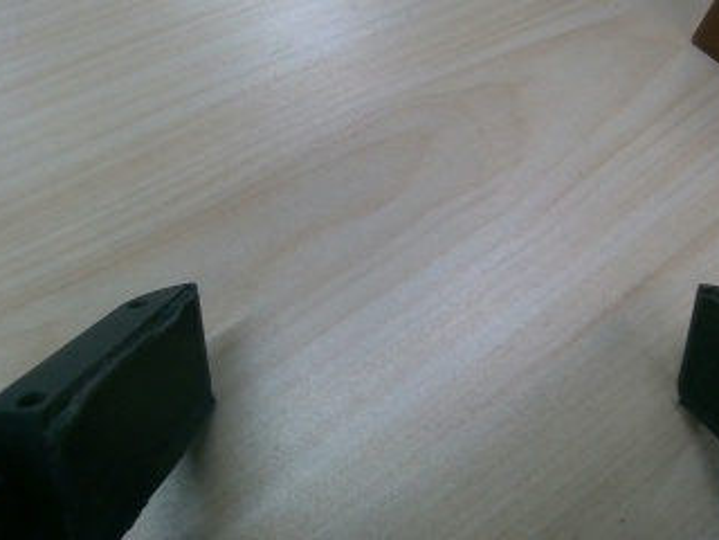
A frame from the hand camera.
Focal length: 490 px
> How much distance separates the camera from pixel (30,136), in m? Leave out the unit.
0.14
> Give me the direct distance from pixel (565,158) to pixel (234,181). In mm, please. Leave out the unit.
85
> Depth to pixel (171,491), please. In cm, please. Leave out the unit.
9
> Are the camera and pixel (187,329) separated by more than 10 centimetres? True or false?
false
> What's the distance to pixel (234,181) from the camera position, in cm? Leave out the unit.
13
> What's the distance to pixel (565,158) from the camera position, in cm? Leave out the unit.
12
